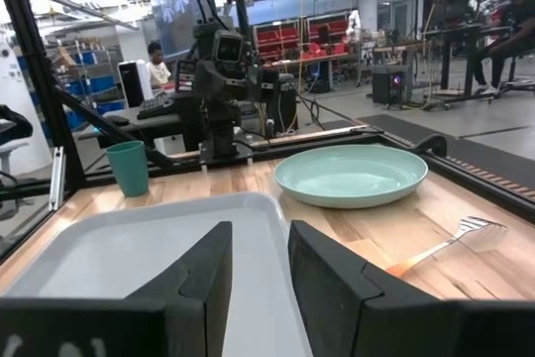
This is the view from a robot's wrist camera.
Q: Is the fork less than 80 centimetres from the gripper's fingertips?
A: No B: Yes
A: B
